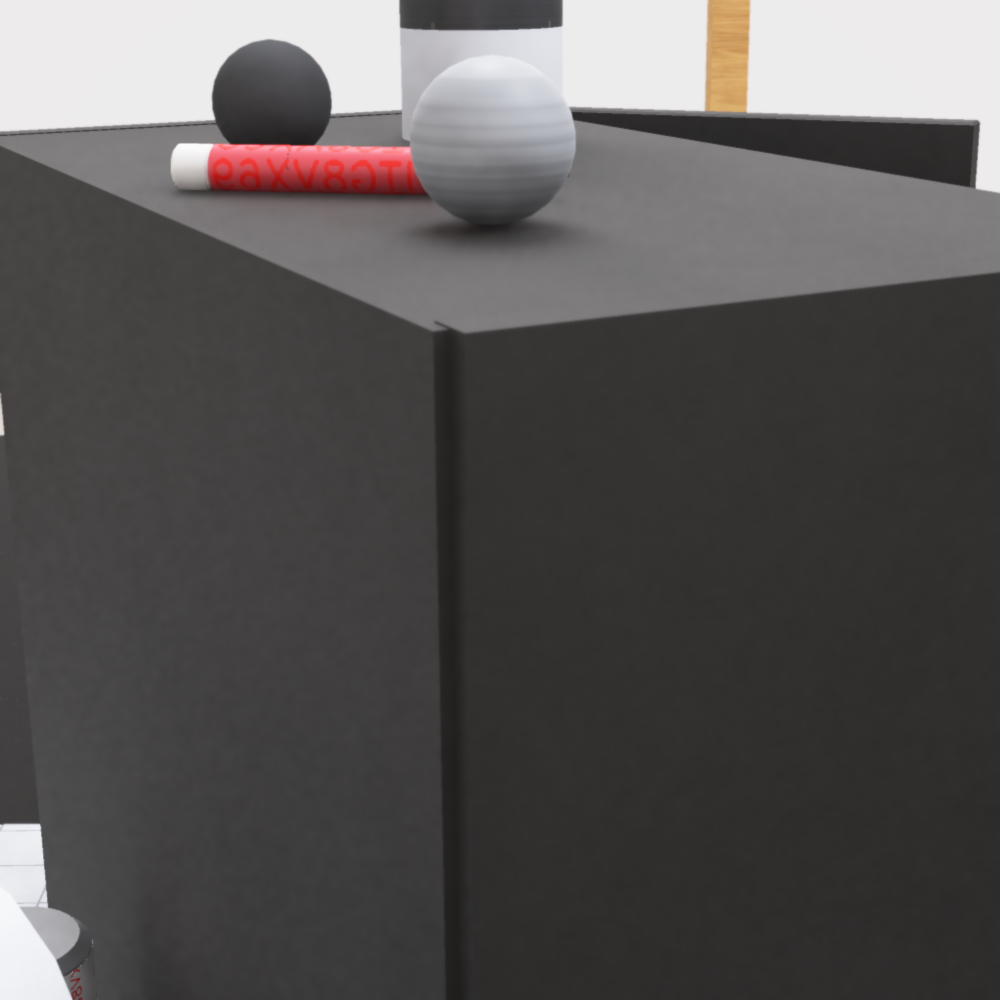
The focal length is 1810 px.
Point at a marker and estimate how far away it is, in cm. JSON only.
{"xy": [295, 169], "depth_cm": 52.7}
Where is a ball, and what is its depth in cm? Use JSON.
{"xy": [492, 140], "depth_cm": 44.6}
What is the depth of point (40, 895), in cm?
92.5
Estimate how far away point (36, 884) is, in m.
0.936
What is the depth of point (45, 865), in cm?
78.7
